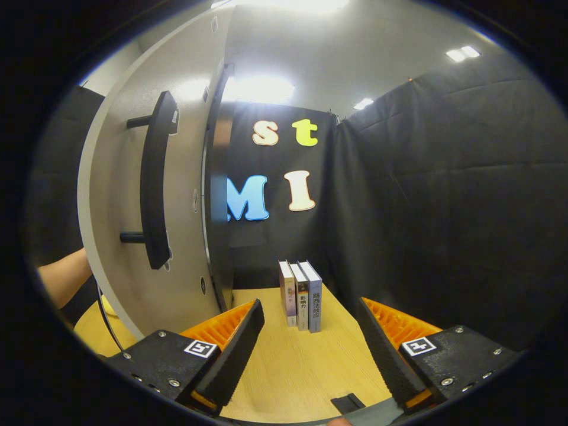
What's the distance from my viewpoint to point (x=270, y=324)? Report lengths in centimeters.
Roughly 55.0 cm.
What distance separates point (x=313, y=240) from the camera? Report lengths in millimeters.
Roughly 1075 mm.
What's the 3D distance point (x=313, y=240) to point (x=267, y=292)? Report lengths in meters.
Roughly 0.442 m.
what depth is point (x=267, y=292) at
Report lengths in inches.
Roughly 31.6 in.
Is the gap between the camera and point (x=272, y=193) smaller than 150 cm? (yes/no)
Yes.
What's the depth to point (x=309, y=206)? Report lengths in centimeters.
Roughly 110.0 cm.
